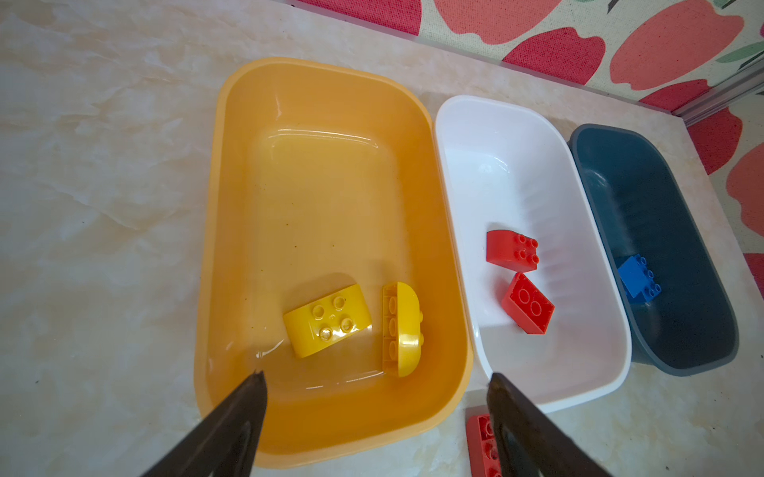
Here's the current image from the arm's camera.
fingertip approach offset of the yellow bin at pixel column 327, row 214 = 16.2 centimeters
the yellow bin at pixel column 327, row 214 horizontal side vs hand = left
the red lego at pixel column 526, row 305 fingertip range = 21.5 centimeters
